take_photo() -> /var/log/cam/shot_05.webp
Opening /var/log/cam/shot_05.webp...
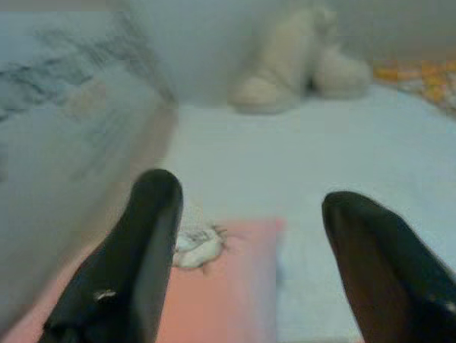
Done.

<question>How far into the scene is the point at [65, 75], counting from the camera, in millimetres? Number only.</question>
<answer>508</answer>
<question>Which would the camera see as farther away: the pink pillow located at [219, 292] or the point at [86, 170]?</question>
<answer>point at [86, 170]</answer>
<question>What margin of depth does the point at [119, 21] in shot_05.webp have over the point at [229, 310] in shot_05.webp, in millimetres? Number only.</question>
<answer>598</answer>
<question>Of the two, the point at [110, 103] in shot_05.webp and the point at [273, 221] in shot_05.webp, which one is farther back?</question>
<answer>point at [110, 103] in shot_05.webp</answer>
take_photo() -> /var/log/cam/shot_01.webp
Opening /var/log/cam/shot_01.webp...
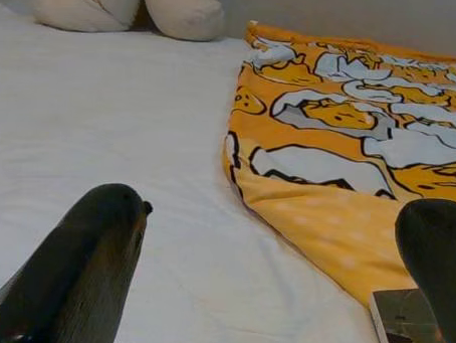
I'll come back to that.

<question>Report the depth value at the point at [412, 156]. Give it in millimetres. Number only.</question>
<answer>483</answer>
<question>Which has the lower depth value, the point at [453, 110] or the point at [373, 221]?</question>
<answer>point at [373, 221]</answer>
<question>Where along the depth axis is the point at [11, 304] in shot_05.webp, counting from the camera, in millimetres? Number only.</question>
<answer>319</answer>
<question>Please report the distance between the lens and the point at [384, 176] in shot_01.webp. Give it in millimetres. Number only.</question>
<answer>417</answer>
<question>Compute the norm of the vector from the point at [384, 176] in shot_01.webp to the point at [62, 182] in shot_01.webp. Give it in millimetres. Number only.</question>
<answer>317</answer>
